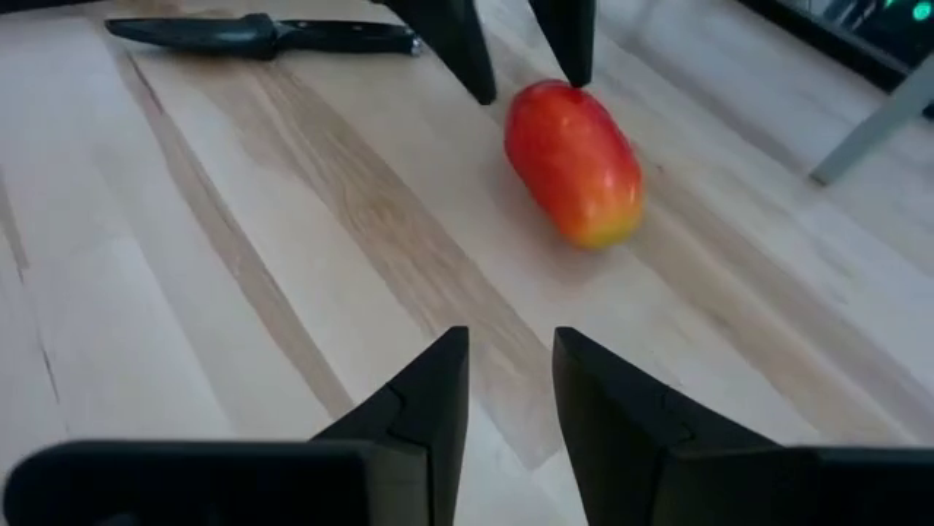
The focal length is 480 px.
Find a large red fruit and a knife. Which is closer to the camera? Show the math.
Large red fruit: at (569, 152), depth ≈ 23.9 cm
Knife: at (251, 37), depth ≈ 30.3 cm
Compare the depths: 23.9 < 30.3
Closer to the camera: large red fruit
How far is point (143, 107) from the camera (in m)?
0.271
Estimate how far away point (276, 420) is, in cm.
18.8
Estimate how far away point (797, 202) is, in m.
0.336
